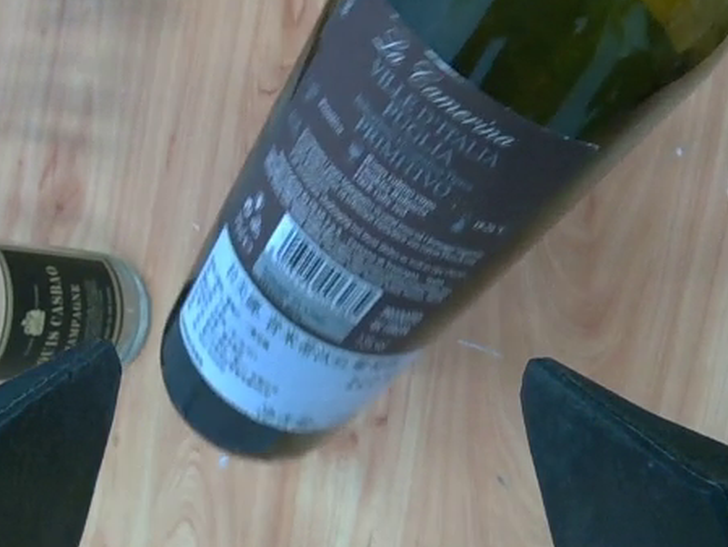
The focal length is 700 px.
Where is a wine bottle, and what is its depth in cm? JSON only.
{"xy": [540, 2], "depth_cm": 11.4}
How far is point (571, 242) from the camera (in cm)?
31.9
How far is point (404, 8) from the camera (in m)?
0.12
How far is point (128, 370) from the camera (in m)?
0.47
